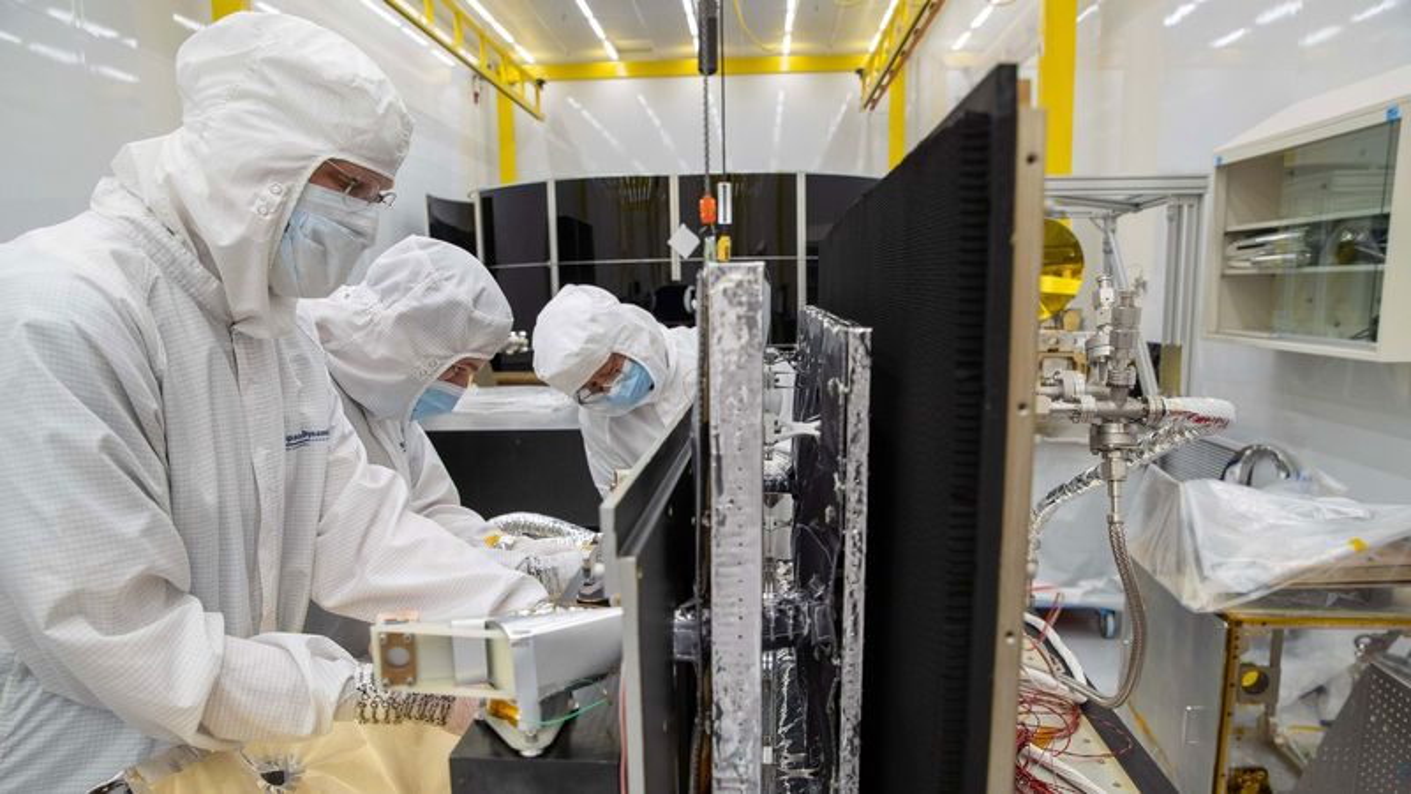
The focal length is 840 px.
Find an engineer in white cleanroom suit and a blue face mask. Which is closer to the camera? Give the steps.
Engineer in white cleanroom suit: pixel (417, 382), depth: about 148.4 cm
Blue face mask: pixel (321, 244), depth: about 102.4 cm
Compare the depths: 102.4 < 148.4
Closer to the camera: blue face mask
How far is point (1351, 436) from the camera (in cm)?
170.4
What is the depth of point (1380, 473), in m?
1.628
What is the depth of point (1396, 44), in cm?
158.5
